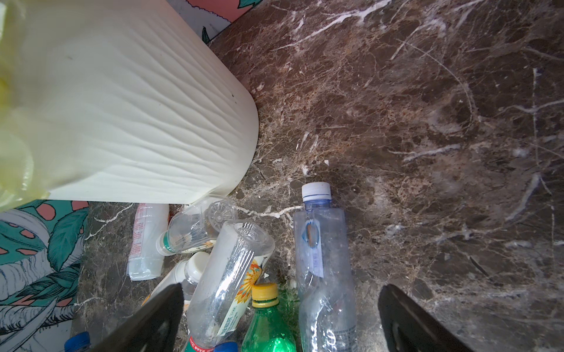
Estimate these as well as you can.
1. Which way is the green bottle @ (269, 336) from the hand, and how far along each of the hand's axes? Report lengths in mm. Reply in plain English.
The TCP reaches the green bottle @ (269, 336) after a tool-frame translation of 12 mm left, 142 mm down and 55 mm forward.
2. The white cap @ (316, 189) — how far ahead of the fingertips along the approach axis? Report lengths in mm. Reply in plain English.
The remaining forward travel before the fingers are even with the white cap @ (316, 189) is 124 mm.
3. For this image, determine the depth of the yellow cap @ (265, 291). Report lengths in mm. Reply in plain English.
The camera is separated from the yellow cap @ (265, 291) by 222 mm.
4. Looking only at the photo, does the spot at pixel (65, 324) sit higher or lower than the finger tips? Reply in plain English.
In the photo, the spot at pixel (65, 324) appears lower than the finger tips.
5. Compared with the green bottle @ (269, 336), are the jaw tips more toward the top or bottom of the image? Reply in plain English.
The jaw tips are nearer the top of the image than the green bottle @ (269, 336).
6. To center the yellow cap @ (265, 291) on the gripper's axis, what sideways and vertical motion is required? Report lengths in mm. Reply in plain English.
In the gripper's frame, pointing the fingers straight at the yellow cap @ (265, 291) calls for a shift of 17 mm left and 115 mm down.
